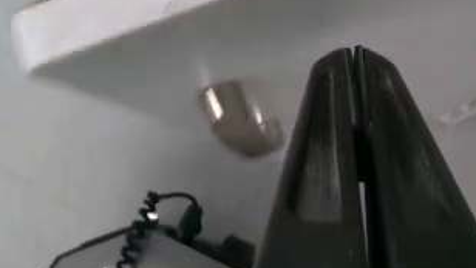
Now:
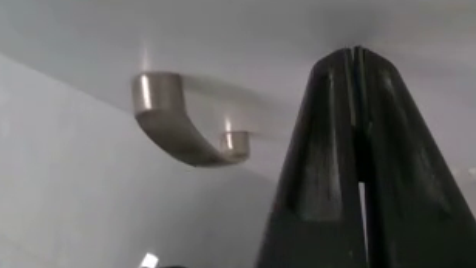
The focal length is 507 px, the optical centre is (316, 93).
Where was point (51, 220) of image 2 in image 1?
[59, 158]
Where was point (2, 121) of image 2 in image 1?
[10, 63]
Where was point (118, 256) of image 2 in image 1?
[122, 193]
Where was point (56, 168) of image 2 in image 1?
[63, 108]
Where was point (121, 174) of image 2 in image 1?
[125, 115]
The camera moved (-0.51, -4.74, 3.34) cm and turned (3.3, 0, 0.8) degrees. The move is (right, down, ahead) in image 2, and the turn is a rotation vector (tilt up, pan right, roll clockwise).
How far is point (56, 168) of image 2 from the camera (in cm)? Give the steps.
Same point in image 1: (63, 108)
Lens distortion: small
Without the rotation = (63, 108) rotated by (-3.3, 0, -0.8) degrees = (63, 141)
Parallax in y = 141 − 168 = -27 px
Pixels from centre = 141 − 93 = 48 px
Depth = (focal length × move down − pixels from centre × move ahead) / parallax = (507 × (-4.74) − 48 × 3.34) / (-27) = (-2403.18 − 160.32) / (-27) = -2563.5 / (-27) = 94.9 cm
